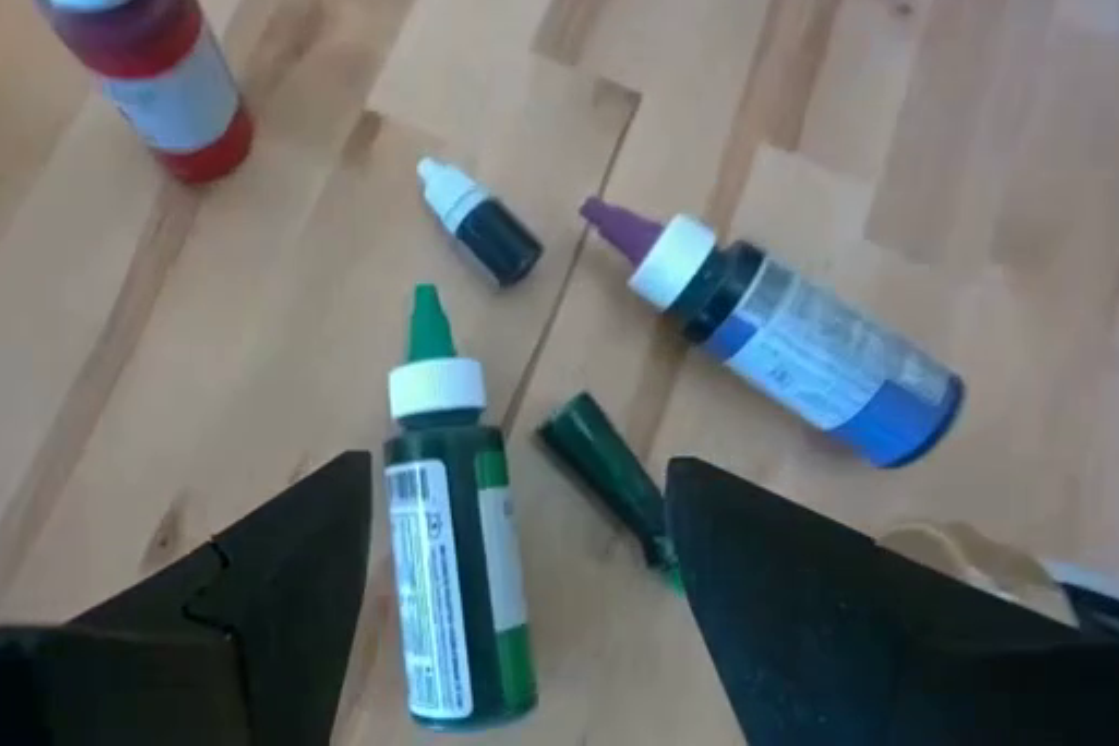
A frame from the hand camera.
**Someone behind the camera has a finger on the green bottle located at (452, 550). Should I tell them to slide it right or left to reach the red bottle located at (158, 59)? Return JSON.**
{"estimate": "left"}

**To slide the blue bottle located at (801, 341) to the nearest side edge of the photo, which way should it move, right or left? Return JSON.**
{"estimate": "right"}

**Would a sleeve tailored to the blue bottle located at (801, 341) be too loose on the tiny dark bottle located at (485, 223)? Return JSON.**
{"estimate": "yes"}

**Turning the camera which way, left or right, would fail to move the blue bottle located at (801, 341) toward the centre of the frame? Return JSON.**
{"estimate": "left"}

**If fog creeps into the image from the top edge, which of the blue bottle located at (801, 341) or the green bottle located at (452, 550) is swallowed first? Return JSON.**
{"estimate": "the blue bottle"}

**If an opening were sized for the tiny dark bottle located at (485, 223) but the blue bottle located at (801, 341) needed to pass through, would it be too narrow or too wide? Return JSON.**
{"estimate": "too narrow"}

